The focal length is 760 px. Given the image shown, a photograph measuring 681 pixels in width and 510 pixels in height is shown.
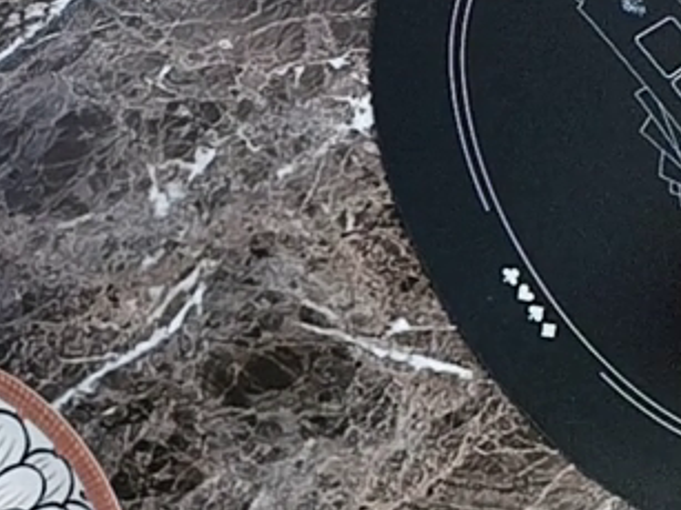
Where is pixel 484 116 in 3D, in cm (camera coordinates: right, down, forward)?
(7.9, -7.4, 40.4)

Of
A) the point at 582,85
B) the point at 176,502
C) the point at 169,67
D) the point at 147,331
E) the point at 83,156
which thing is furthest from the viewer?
the point at 582,85

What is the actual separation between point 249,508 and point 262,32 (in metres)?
0.245

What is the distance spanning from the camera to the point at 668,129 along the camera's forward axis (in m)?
0.429

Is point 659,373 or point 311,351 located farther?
point 659,373

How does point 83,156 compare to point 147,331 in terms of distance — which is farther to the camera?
point 83,156

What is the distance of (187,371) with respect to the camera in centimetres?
32.9

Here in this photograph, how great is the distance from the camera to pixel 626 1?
46.2 centimetres

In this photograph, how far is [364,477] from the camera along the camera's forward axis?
328 mm

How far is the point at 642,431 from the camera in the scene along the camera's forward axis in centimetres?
35.9

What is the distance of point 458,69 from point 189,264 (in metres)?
0.185

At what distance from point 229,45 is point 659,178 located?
253 millimetres

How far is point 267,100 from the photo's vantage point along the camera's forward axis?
1.262 ft

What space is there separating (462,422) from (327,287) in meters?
0.089

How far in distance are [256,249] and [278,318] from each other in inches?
1.36

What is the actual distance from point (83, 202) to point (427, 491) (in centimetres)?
20.9

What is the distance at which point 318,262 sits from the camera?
359 mm

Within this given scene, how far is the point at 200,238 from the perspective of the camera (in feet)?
1.155

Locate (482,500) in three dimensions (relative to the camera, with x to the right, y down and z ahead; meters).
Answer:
(0.068, 0.111, 0.335)

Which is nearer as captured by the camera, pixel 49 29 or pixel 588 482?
pixel 588 482

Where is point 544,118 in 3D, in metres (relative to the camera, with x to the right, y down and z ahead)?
(0.115, -0.074, 0.412)

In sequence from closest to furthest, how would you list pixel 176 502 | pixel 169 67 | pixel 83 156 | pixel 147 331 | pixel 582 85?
pixel 176 502 → pixel 147 331 → pixel 83 156 → pixel 169 67 → pixel 582 85

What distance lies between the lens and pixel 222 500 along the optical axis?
1.026 feet
